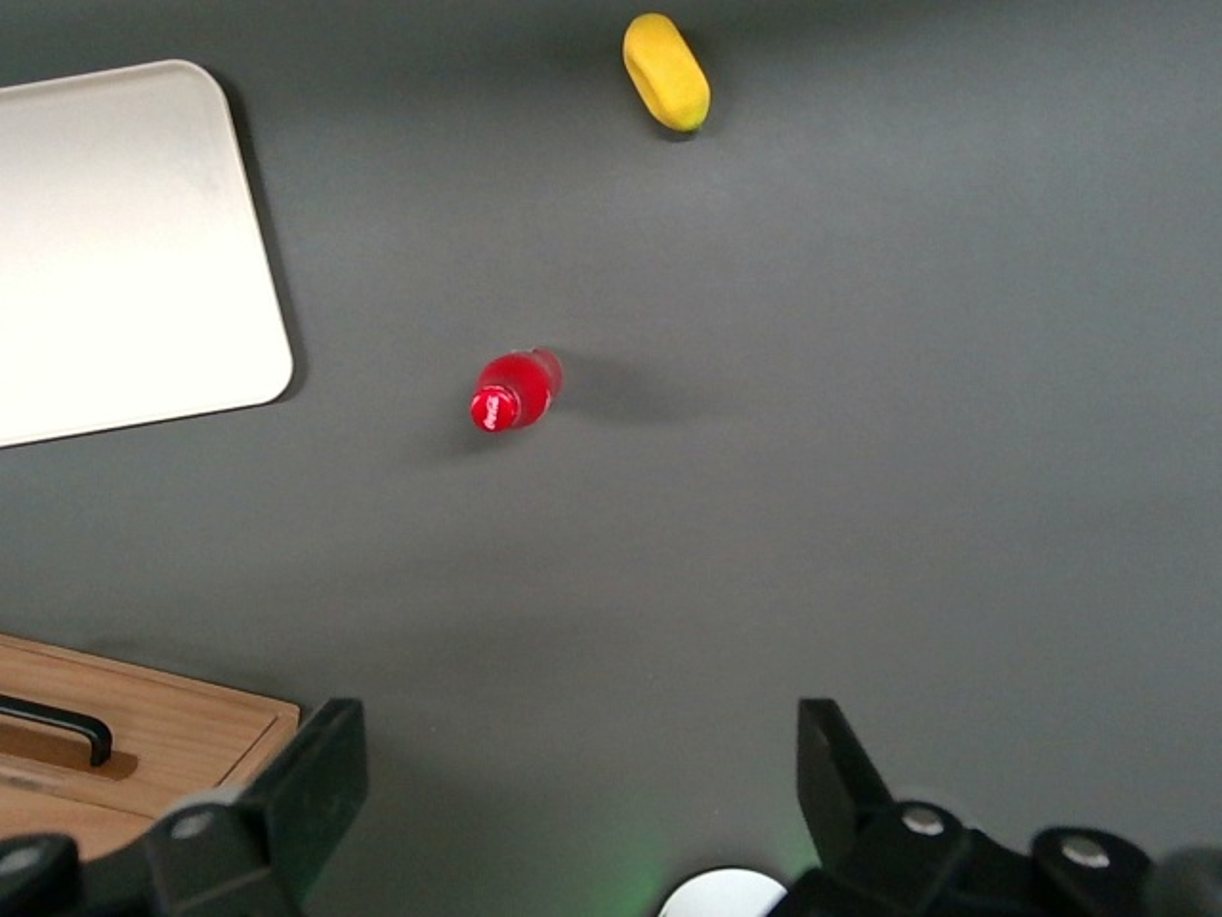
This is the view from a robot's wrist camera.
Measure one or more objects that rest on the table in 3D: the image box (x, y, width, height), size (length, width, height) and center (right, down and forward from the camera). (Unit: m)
red bottle: [470, 348, 93, 84]; [0.050, 0.042, 0.166]; [-0.064, -0.054, 0.539] m
yellow mango: [622, 13, 88, 119]; [0.084, 0.045, 0.049]; [0.040, -0.283, 0.548] m

